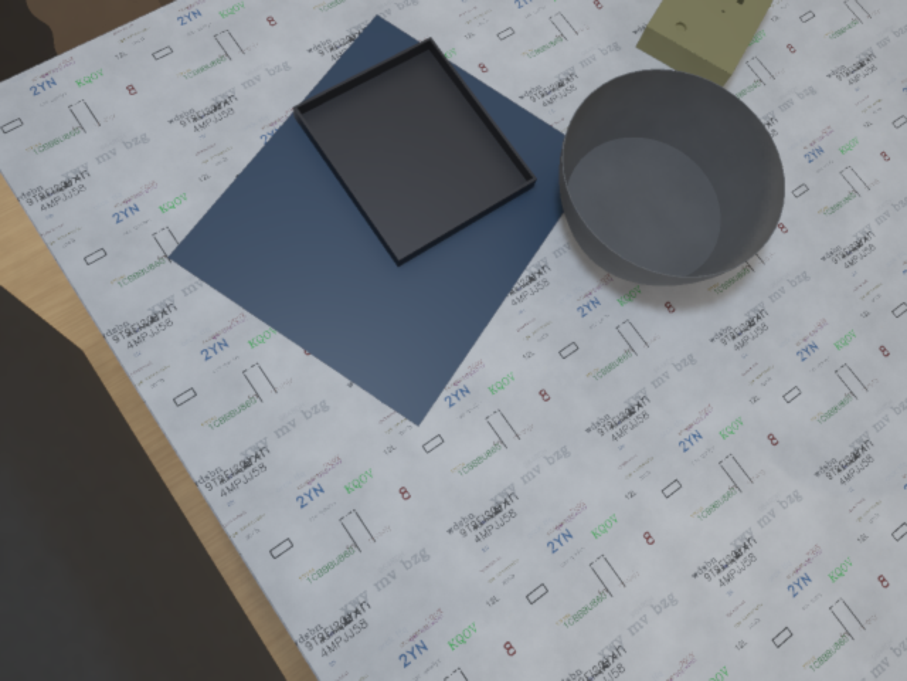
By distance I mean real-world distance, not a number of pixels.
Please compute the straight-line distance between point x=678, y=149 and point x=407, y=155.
0.32 m
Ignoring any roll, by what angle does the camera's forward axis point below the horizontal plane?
72 degrees
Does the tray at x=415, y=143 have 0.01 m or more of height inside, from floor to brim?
yes
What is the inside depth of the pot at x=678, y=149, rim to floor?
0.09 m
